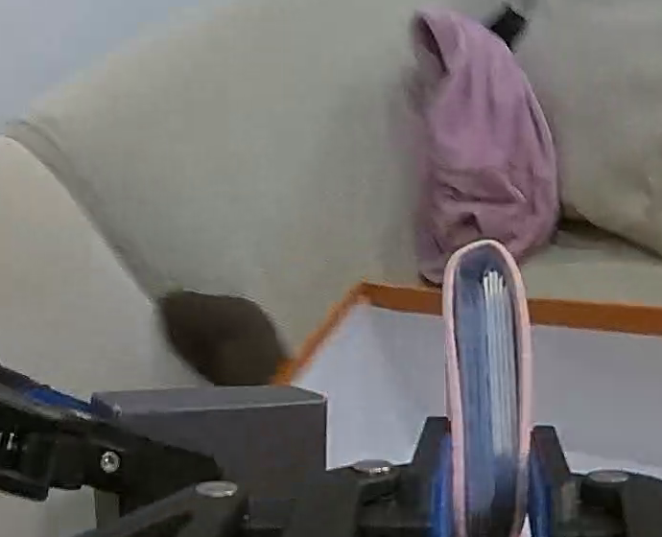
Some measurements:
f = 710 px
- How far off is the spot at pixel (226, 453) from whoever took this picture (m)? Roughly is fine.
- Looks like 0.22 m.
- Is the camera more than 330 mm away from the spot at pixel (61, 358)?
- yes
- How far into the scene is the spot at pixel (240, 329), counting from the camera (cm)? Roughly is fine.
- Maybe 47 cm.
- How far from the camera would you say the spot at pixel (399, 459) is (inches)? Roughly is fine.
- The depth is 17 in.
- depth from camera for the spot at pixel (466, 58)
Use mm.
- Close to 535 mm.
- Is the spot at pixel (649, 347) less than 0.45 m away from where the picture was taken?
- yes
